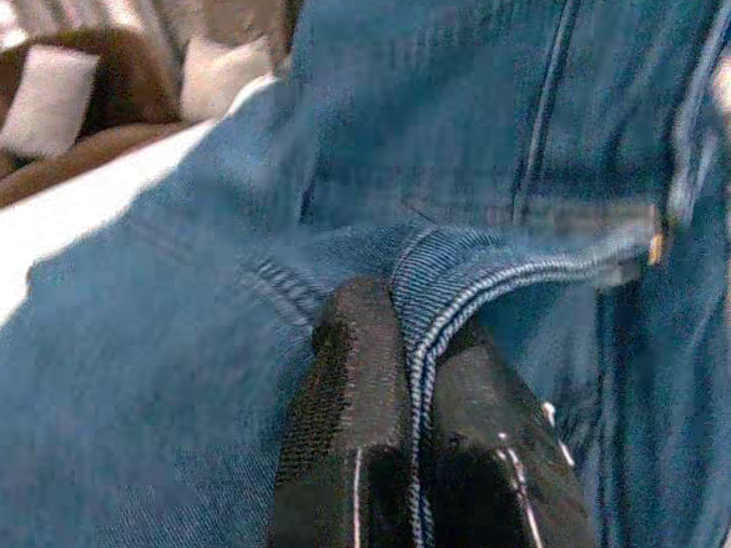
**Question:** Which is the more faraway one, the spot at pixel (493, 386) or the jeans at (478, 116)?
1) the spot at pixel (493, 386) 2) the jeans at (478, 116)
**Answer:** 2

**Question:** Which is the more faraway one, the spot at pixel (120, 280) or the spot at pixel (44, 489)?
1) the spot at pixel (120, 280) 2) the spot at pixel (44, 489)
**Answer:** 1

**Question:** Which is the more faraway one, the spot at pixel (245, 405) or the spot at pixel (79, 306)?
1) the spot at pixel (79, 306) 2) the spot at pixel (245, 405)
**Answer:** 1

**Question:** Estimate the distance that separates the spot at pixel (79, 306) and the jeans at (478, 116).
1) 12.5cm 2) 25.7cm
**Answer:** 1

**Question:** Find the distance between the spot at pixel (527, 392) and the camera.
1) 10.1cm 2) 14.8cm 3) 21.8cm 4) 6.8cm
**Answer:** 4

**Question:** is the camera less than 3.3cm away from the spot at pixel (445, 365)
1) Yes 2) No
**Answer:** 2

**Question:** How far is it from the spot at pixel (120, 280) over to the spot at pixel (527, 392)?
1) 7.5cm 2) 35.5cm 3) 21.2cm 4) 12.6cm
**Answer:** 4

